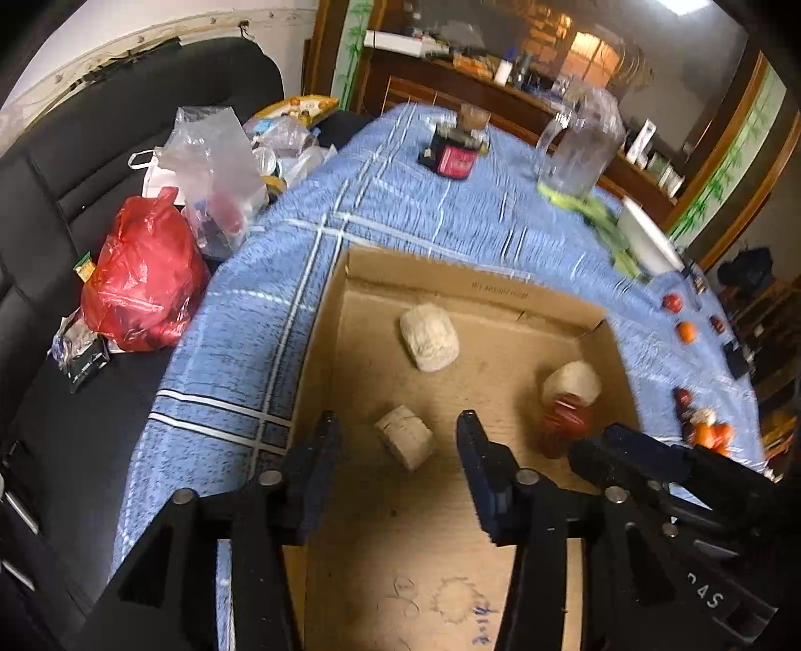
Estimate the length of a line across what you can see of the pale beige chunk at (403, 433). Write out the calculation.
Actual span ≈ 2.8 cm
Edges: (387, 413), (426, 460)
Apparent span = √((426 − 387)² + (460 − 413)²) = 61 px
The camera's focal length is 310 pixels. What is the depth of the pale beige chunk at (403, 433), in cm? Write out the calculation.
Depth = focal length × actual span / apparent span = 310 × 2.8 / 61 = 14.2 cm
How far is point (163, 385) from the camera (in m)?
0.133
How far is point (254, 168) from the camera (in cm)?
52.3
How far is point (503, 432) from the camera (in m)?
0.168
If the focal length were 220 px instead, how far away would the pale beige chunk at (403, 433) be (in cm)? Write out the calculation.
Depth = focal length × actual span / apparent span = 220 × 2.8 / 61 = 10.1 cm
